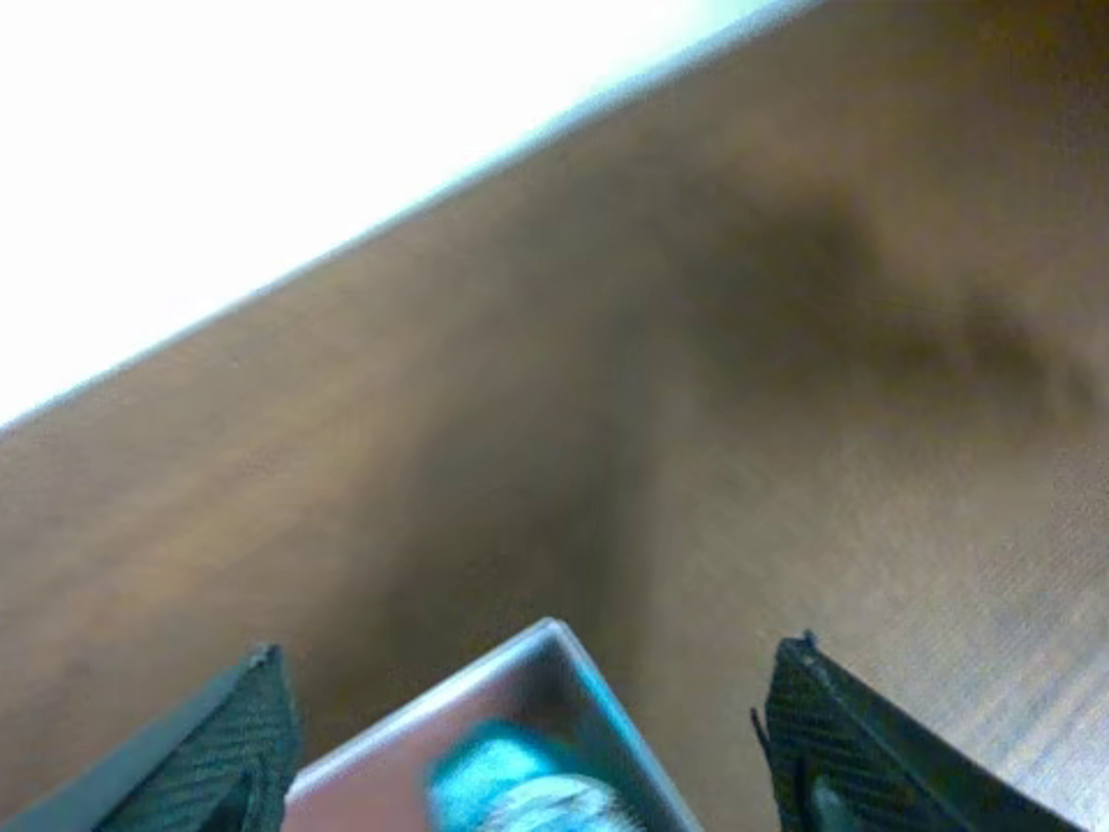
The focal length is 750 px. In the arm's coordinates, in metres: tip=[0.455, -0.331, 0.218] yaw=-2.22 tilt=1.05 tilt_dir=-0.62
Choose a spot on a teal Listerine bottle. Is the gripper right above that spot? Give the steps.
Teal Listerine bottle: pixel (511, 784)
Where the gripper would land: (546, 782)
Gap right in the image ≈ -0.007 m
Gap up in the image ≈ 0.000 m
Image right, in the arm's axes = (cos(yaw), sin(yaw)) = (cos(-2.22), sin(-2.22)) = (-0.605, -0.797)
Image up, in the arm's axes = (-sin(yaw), cos(yaw)) = (0.797, -0.605)
Move = gap right × image right + gap up × image up = -0.007 × (-0.605, -0.797) + 0.000 × (0.797, -0.605) = (0.004, 0.006) m
New position = tip + move = (0.455, -0.331) + (0.004, 0.006) = (0.459, -0.325) m
Length of the move = √(0.004² + 0.006²) = 0.007 m
Lined up (within 0.02 m)? 0.007 < 0.02, so yes
